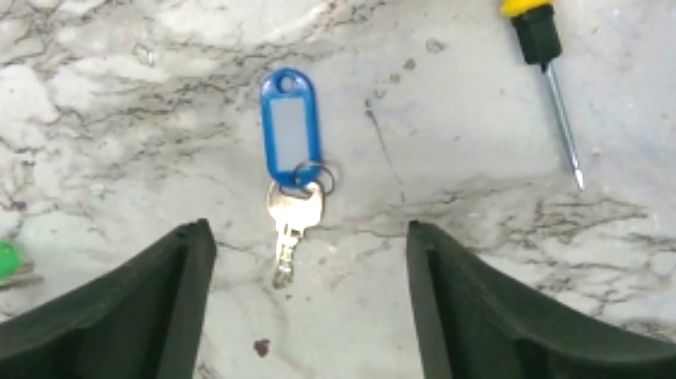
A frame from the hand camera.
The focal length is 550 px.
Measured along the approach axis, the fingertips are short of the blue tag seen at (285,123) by 7.7 cm.
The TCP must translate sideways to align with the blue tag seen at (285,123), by 1.1 cm left.
